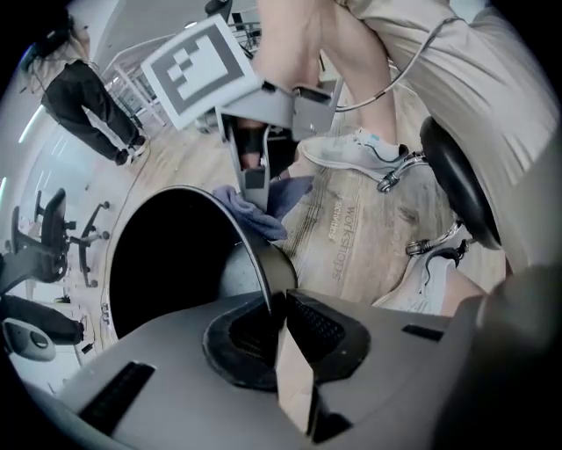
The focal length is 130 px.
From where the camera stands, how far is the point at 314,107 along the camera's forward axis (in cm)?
9.9

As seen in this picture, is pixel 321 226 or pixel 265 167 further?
pixel 321 226

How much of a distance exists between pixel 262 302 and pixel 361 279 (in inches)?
11.42

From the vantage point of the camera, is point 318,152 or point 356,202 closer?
point 356,202

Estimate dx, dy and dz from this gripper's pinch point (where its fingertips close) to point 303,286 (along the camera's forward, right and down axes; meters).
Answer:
(0.182, 0.041, 0.092)

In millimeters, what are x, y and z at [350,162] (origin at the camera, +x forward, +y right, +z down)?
(348, 203, -184)

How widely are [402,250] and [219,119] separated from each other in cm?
43.6

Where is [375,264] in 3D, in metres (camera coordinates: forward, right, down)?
(0.278, 0.227, 0.098)

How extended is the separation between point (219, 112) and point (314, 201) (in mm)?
316

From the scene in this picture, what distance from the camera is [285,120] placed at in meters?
0.08

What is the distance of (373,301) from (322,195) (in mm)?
302

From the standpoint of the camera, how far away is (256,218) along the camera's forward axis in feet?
0.52

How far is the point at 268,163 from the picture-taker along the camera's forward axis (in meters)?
0.12

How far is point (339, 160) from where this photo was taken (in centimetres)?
36.3

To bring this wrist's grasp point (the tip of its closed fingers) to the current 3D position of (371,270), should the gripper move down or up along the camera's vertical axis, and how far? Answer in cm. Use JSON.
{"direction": "down", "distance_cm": 5.8}

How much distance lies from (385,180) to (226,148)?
0.58 metres

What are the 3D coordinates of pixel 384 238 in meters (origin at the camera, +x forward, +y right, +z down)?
(0.293, 0.263, 0.038)

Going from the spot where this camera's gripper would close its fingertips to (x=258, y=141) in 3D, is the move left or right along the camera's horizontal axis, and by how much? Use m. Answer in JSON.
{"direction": "left", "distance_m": 0.029}

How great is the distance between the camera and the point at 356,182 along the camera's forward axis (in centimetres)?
35.8

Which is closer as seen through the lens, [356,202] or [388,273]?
[388,273]

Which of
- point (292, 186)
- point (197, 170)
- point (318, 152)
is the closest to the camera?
point (292, 186)

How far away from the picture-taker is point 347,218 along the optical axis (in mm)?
327

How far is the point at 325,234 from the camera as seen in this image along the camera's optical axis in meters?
0.32

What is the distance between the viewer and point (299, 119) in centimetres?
10.5

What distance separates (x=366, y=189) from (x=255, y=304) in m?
0.41

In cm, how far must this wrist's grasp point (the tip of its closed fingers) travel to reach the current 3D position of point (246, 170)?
11.2

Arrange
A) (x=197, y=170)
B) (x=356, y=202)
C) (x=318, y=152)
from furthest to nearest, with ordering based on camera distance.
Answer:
(x=197, y=170), (x=318, y=152), (x=356, y=202)
